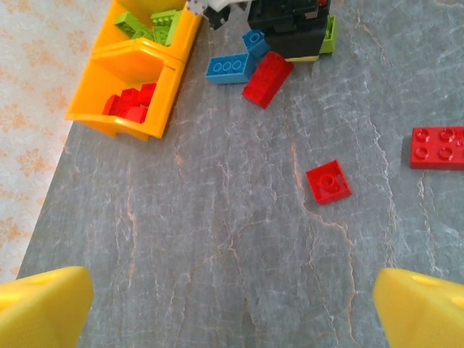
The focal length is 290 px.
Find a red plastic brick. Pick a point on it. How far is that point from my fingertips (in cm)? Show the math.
Where the fingertips would meet: at (232, 280), depth ≈ 9.4 cm
Red plastic brick: at (437, 146), depth ≈ 23.1 cm
Ahead = object depth − fingertip depth = 23.1 − 9.4 = 13.7 cm
Right of the fingertips ≈ 17.0 cm
Down from the fingertips ≈ -5.8 cm
Straight-line distance = √(ahead² + right² + down²) = √(13.7² + 17.0² + (-5.8)²) = 22.6 cm
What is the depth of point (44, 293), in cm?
7.3
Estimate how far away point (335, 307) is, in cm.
25.1
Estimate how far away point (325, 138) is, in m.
0.302
